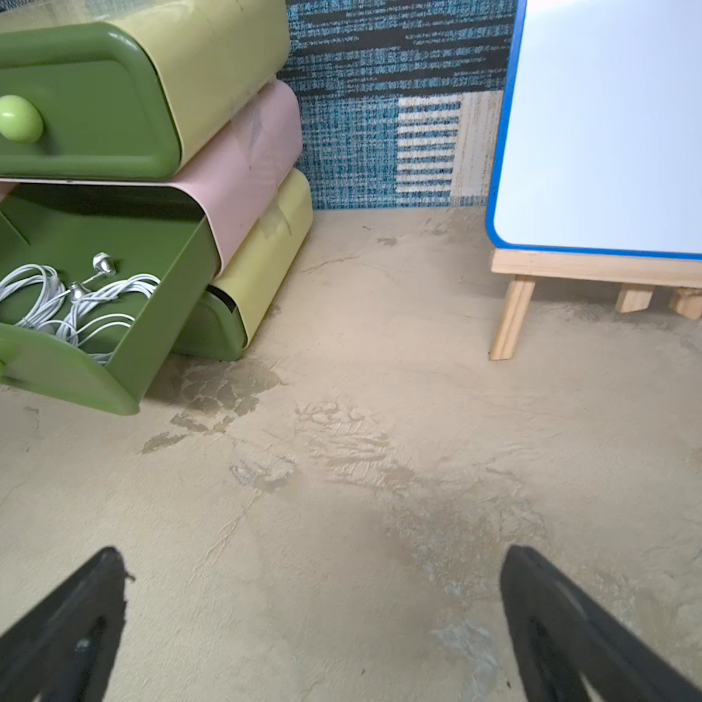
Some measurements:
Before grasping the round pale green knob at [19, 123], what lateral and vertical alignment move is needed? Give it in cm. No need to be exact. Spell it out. Left eighteen centimetres, then up nine centimetres
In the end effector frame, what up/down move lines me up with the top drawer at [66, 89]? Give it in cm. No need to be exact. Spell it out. Up eleven centimetres
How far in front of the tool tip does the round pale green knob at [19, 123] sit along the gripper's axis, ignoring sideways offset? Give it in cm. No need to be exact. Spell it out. Twenty centimetres
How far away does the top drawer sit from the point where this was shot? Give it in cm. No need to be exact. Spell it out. Twenty-three centimetres
